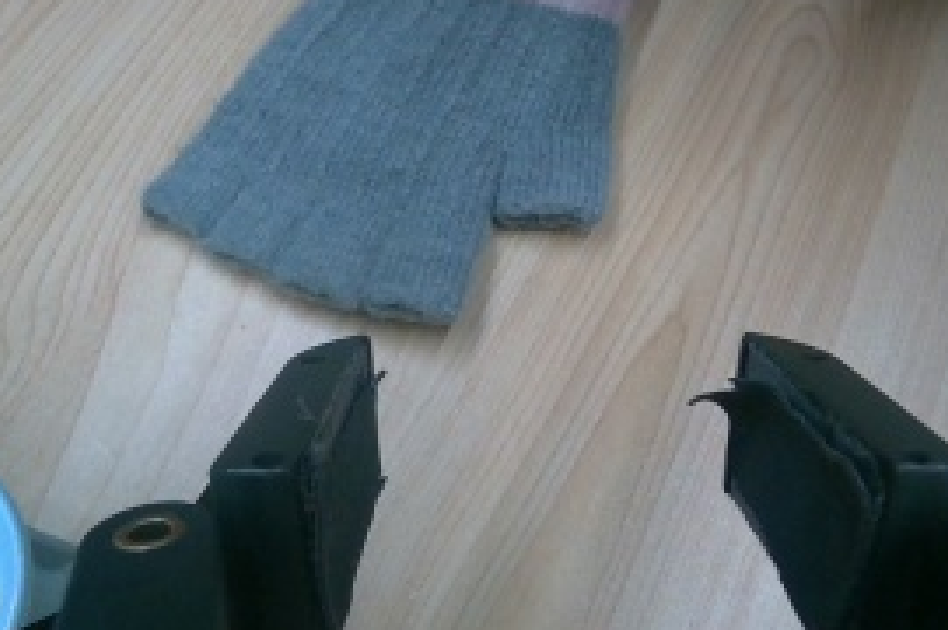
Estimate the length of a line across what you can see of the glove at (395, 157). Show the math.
Actual span: about 11.7 cm
Endpoints: (176, 157), (610, 157)
Apparent span = 610 - 176 = 434 px
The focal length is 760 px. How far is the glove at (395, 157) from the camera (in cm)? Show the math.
Distance from the camera = focal length * actual span / apparent span = 760 * 11.7 / 434 = 20.5 cm
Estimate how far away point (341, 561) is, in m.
0.09
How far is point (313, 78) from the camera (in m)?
0.21
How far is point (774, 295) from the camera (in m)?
0.20
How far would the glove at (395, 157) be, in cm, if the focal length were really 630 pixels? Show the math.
Distance from the camera = focal length * actual span / apparent span = 630 * 11.7 / 434 = 17.0 cm
